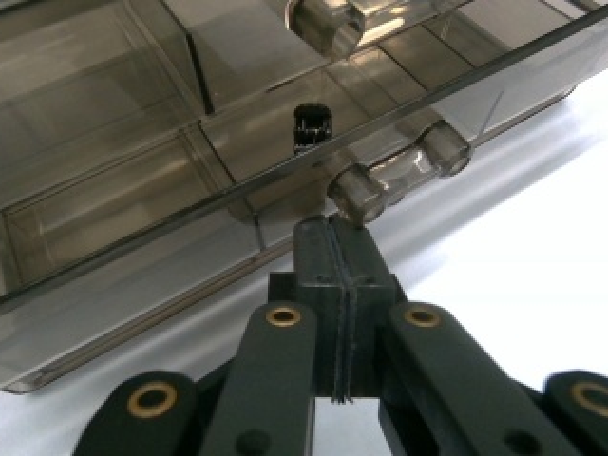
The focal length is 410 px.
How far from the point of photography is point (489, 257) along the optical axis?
0.480ft

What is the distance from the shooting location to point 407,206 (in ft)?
0.511

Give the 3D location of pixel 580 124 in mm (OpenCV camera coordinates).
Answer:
(114, -43, 176)

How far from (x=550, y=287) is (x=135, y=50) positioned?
5.58 inches

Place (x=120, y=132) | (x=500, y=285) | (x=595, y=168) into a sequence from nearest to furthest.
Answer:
1. (x=120, y=132)
2. (x=500, y=285)
3. (x=595, y=168)

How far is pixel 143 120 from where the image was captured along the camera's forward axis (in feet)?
0.243

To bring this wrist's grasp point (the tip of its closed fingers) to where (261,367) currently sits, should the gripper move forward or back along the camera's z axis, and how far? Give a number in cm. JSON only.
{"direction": "back", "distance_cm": 5.4}

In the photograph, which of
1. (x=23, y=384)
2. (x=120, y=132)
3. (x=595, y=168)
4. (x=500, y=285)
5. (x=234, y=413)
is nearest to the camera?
(x=234, y=413)

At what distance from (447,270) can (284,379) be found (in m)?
0.101

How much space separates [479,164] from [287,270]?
0.294 feet

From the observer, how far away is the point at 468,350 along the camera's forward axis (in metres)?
0.064

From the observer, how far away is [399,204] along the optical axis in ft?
0.512

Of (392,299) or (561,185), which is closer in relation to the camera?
(392,299)

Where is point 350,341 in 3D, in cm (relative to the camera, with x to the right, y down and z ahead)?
(0.9, 2.1, 7.7)

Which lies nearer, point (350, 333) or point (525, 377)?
point (350, 333)

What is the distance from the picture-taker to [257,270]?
0.450ft

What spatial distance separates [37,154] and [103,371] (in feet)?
0.275

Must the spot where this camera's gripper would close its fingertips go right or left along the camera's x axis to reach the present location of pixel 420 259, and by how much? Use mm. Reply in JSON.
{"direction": "right", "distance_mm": 36}

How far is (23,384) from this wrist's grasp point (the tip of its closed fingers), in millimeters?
96

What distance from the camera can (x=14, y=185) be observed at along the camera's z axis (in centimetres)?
6.9

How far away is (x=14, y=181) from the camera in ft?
0.225

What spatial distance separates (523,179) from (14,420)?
193 millimetres

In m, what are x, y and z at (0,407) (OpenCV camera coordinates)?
(-0.093, 0.055, 0.120)

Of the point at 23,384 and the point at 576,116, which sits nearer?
the point at 23,384

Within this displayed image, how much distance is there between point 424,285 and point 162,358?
0.292ft

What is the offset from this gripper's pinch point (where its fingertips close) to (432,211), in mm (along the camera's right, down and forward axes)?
(43, -12, 42)

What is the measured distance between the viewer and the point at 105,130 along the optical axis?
0.071 m
